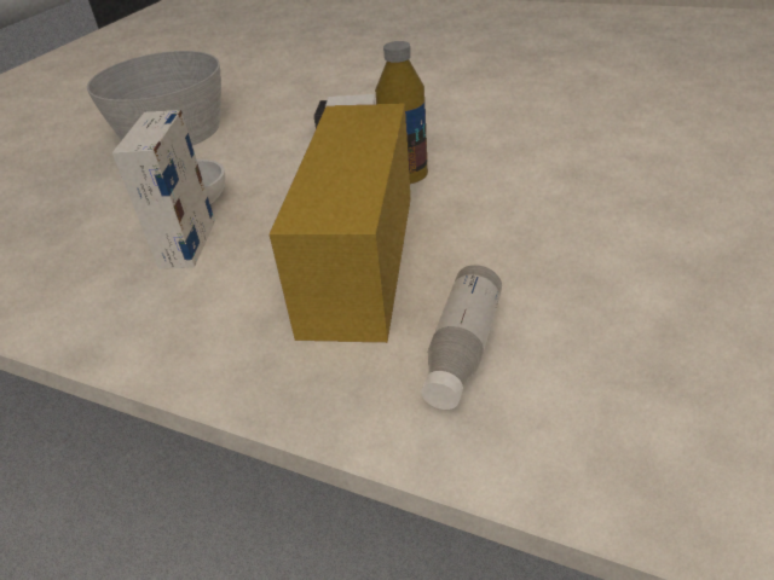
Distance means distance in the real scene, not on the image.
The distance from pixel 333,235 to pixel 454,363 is 5.4 inches.
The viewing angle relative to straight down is 50°.
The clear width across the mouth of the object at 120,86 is 7.1 inches.
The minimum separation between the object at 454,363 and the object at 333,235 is 1.8 inches.
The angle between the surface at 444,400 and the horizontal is 90°.
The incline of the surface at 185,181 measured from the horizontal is 90°.
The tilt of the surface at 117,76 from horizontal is 80°.
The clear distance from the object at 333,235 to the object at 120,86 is 10.4 inches.
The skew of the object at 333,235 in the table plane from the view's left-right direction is 83°.
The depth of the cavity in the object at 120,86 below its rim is 3.2 inches.
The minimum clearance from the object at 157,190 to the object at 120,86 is 7.1 inches.
